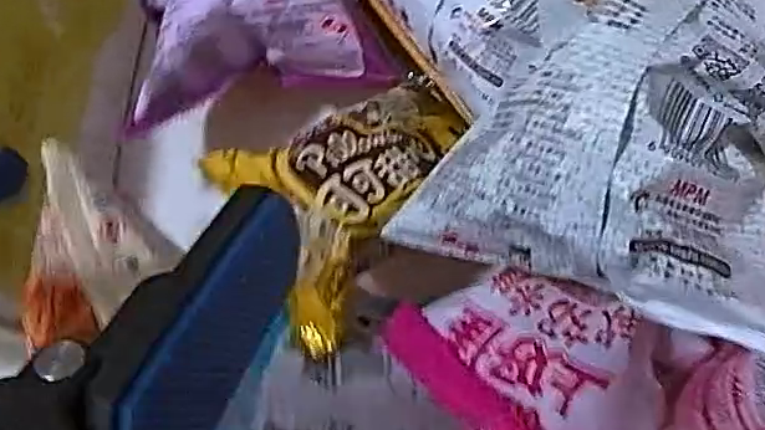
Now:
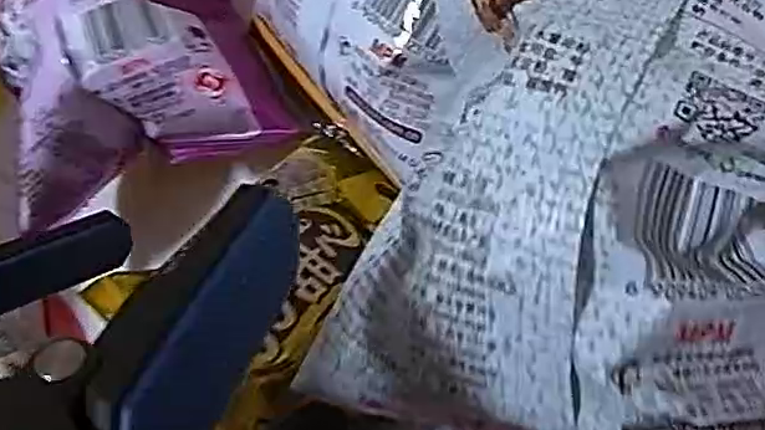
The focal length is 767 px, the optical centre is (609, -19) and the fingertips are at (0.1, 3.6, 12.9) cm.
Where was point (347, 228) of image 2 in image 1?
[426, 146]
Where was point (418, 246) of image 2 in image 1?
[515, 117]
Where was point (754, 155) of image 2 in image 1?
[736, 93]
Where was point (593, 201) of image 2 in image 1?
[638, 88]
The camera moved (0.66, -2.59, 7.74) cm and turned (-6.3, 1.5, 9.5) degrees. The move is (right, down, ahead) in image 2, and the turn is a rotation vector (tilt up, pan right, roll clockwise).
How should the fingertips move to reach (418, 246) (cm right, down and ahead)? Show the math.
Same point in image 1: (515, 117)
Lens distortion: large, but it has little effect on this depth
Corrected for the turn = (515, 117) rotated by (6.3, -1.5, -9.5) degrees = (513, 47)
Parallax in y = 47 - 246 = -199 px
Pixels from centre = 47 - (-19) = 66 px
Depth = (focal length * move down - pixels from centre * move ahead) / parallax = (767 * (-2.59) - 66 * 7.74) / (-199) = (-1986.53 - 510.84) / (-199) = -2497.37 / (-199) = 12.5 cm
Right of the camera ≈ -3.4 cm
Down from the camera ≈ 4.7 cm
Offset = (right, down, depth) - fingertips = (-3.4, 4.7, 12.5) - (0.1, 3.6, 12.9) = (-3.5, 1.1, -0.4) cm
Would closing now pinch that exact spot? maybe
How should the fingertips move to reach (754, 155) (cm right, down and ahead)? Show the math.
Same point in image 1: (736, 93)
Lens distortion: small
Corrected for the turn = (736, 93) rotated by (6.3, -1.5, -9.5) degrees = (724, -13)
Parallax in y = -13 - 155 = -168 px
Pixels from centre = -13 - (-19) = 6 px
Depth = (focal length * move down - pixels from centre * move ahead) / parallax = (767 * (-2.59) - 6 * 7.74) / (-168) = (-1986.53 - 46.44) / (-168) = -2032.97 / (-168) = 12.1 cm
Right of the camera = (x - centre x) * depth / focal length = (754 - 609) * 12.1 / 767 = 2.3 cm
Down from the camera = (y - centre y) * depth / focal length = (155 - (-19)) * 12.1 / 767 = 2.7 cm
Offset = (right, down, depth) - fingertips = (2.3, 2.7, 12.1) - (0.1, 3.6, 12.9) = (2.2, -0.9, -0.8) cm
Would closing now pinch that exact spot? maybe
